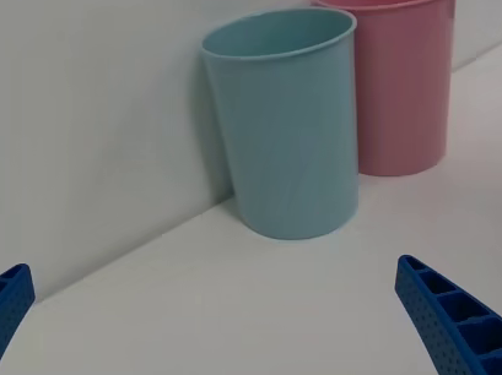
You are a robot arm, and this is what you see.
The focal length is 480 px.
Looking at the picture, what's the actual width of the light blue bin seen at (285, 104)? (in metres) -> 0.146 metres
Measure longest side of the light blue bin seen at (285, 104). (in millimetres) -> 267 millimetres
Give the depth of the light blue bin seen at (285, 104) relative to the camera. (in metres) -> 0.467 metres
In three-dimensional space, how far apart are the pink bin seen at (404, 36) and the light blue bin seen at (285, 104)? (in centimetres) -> 17.3 centimetres
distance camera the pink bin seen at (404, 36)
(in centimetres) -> 53.0 centimetres
